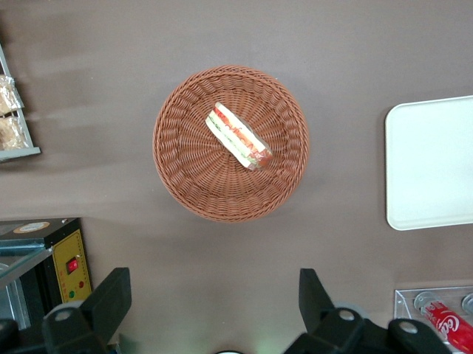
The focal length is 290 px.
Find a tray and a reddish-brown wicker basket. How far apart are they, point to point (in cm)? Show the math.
Tray: at (429, 133), depth ≈ 57.3 cm
Reddish-brown wicker basket: at (201, 173), depth ≈ 59.1 cm
Difference across the image ≈ 46.9 cm
Depth difference = 59.1 - 57.3 = 1.8 cm
Distance = √(difference across the image² + depth difference²) = √(46.9² + 1.8²) = 46.9 cm
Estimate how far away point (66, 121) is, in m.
0.58
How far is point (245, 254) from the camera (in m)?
0.64
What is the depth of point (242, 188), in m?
0.59
